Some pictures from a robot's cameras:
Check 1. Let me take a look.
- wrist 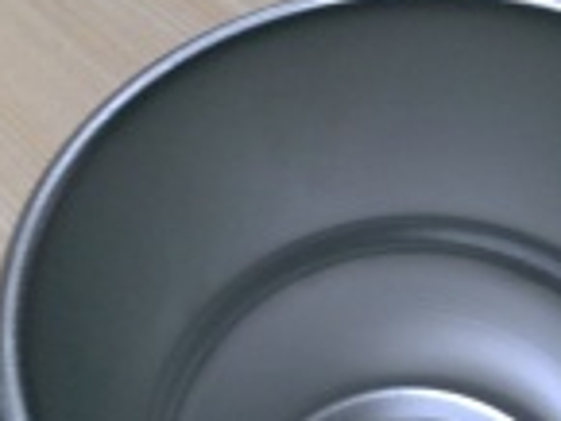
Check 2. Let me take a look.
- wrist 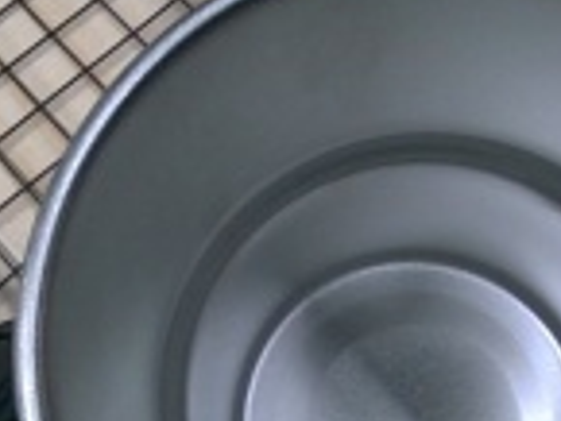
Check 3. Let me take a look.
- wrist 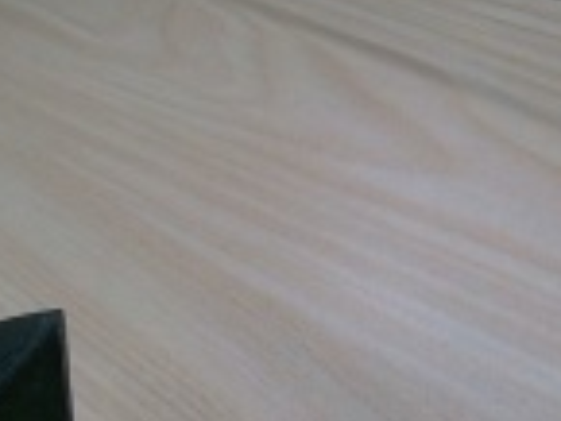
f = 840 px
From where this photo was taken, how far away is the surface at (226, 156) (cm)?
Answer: 21.2 cm
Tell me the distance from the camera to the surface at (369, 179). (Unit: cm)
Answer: 19.4 cm
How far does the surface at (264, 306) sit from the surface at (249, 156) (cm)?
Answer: 4.9 cm
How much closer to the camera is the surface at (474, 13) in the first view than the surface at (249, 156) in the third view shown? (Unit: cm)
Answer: 12.7 cm
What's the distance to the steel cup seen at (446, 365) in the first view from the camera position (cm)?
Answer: 11.6 cm
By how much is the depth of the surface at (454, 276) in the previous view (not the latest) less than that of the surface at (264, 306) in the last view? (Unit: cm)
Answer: 7.0 cm
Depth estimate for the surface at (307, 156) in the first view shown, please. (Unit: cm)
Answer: 9.4 cm
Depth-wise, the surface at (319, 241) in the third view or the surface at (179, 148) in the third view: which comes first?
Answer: The surface at (319, 241) in the third view
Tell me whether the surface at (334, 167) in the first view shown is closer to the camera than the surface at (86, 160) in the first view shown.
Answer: No
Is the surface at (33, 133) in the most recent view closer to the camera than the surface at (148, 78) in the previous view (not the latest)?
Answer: No
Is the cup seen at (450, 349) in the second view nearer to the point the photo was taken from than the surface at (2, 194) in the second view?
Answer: Yes
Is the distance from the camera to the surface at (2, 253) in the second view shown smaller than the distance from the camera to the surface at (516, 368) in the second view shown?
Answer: No
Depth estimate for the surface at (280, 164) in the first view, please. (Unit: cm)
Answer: 9.4 cm
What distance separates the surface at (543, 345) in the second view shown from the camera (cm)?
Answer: 10.2 cm
